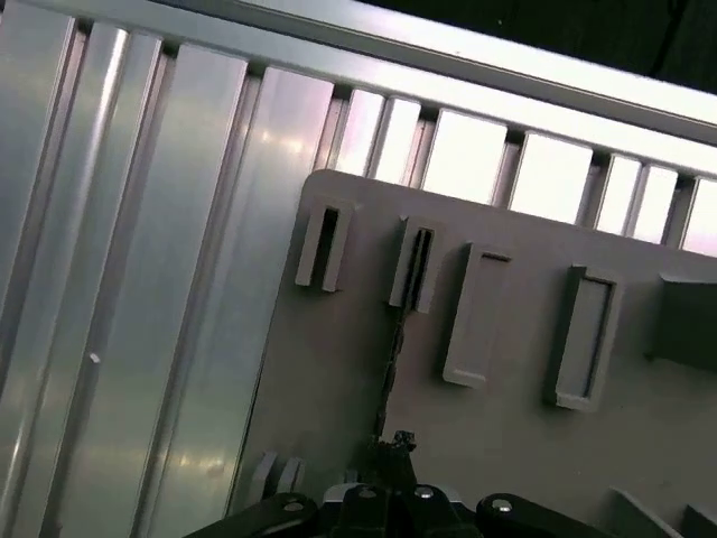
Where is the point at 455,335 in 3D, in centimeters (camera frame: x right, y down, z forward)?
(4.0, 2.4, 17.9)

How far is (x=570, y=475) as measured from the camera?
19.1 centimetres

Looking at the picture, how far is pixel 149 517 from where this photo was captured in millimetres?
199

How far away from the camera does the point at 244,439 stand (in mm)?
197

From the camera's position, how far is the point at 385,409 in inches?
7.45

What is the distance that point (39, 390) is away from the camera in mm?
197

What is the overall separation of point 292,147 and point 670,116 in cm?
16.8

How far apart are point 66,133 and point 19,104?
0.077 ft

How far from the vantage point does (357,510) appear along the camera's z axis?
0.330 ft

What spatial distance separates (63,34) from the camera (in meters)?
0.192

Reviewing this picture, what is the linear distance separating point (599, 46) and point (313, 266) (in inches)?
43.93

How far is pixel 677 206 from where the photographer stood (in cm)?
19.8

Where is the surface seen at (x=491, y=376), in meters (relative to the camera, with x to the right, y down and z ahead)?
(0.058, 0.043, 0.191)

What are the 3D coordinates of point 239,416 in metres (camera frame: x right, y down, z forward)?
(-0.052, 0.063, 0.196)

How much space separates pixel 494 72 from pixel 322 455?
7.23 inches

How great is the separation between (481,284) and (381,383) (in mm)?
59

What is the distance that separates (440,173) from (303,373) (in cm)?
10.6

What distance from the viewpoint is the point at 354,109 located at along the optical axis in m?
0.195
